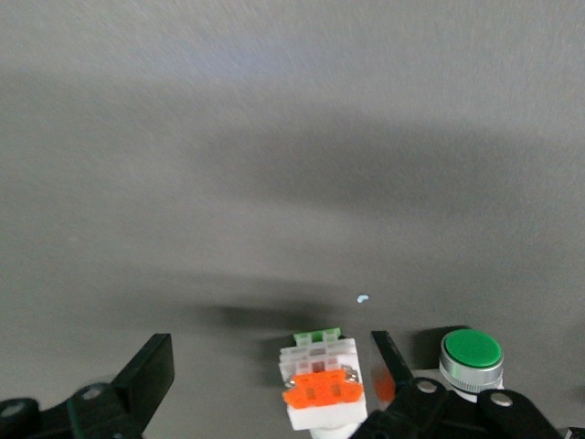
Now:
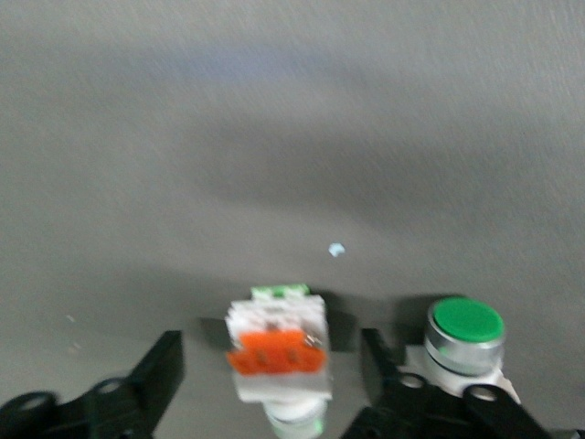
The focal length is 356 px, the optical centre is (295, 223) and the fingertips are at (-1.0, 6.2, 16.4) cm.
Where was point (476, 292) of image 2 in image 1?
[478, 323]
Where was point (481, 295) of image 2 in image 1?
[482, 326]
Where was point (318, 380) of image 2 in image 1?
[357, 408]
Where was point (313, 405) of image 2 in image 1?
[352, 428]
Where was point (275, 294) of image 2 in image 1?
[315, 339]
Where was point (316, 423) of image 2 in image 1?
out of view
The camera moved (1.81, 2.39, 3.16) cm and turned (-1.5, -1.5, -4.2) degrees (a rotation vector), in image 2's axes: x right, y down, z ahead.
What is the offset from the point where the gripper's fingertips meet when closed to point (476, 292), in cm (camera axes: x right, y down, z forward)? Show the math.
In image 1: (478, 323)
Lens distortion: small
Without the rotation = (478, 323) rotated by (1.5, 1.5, 4.2) degrees = (481, 328)
Parallax in y = 328 - 292 = 36 px
Pixels from centre = 328 - 223 = 105 px
Depth = (focal length × move down - pixels from centre × move ahead) / parallax = (356 × 2.39 - 105 × 3.16) / 36 = (850.84 - 331.8) / 36 = 519.04 / 36 = 14.4 cm
Right of the camera = (x - centre x) × depth / focal length = (476 - 295) × 14.4 / 356 = 7.3 cm
Down from the camera = (y - centre y) × depth / focal length = (292 - 223) × 14.4 / 356 = 2.8 cm
Offset = (right, down, depth) - fingertips = (7.3, 2.8, 14.4) - (-1.0, 6.2, 16.4) = (8.3, -3.4, -2.0) cm
Between the fingers? no
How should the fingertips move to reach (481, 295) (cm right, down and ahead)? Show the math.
In image 1: (482, 326)
Lens distortion: small
Without the rotation = (482, 326) rotated by (1.5, 1.5, 4.2) degrees = (485, 331)
Parallax in y = 331 - 295 = 36 px
Pixels from centre = 331 - 223 = 108 px
Depth = (focal length × move down - pixels from centre × move ahead) / parallax = (356 × 2.39 - 108 × 3.16) / 36 = (850.84 - 341.28) / 36 = 509.56 / 36 = 14.2 cm
Right of the camera = (x - centre x) × depth / focal length = (481 - 295) × 14.2 / 356 = 7.4 cm
Down from the camera = (y - centre y) × depth / focal length = (295 - 223) × 14.2 / 356 = 2.9 cm
Offset = (right, down, depth) - fingertips = (7.4, 2.9, 14.2) - (-1.0, 6.2, 16.4) = (8.4, -3.3, -2.2) cm
Between the fingers? no
